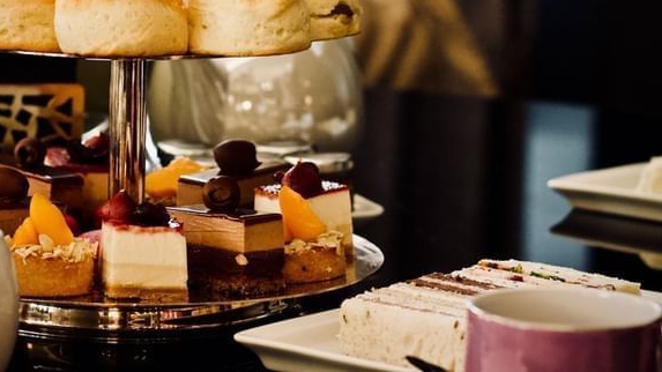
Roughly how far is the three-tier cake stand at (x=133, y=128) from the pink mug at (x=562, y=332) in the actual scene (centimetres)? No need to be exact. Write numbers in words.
Thirty-five centimetres.
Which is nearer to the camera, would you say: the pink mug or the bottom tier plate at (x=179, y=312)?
The pink mug.
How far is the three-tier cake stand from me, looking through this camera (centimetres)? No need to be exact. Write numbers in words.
One hundred thirty centimetres.
